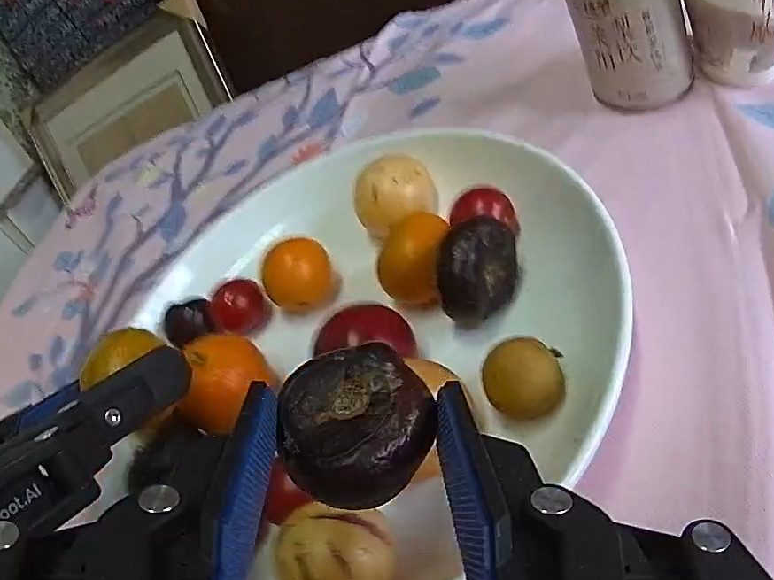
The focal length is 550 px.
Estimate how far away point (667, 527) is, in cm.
13.4
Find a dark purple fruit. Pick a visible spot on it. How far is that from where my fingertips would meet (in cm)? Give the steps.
Where the fingertips would meet: pixel (362, 410), depth: about 12.9 cm
Dark purple fruit: pixel (354, 428), depth: about 11.4 cm
Forward = object depth - fingertip depth = 11.4 - 12.9 = -1.5 cm
Right of the fingertips: about -0.2 cm
Down from the fingertips: about 0.0 cm
Distance = sqrt(forward^2 + right^2 + down^2) = sqrt((-1.5)^2 + (-0.2)^2 + 0.0^2) = 1.5 cm
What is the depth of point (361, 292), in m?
0.267
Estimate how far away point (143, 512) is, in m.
0.072
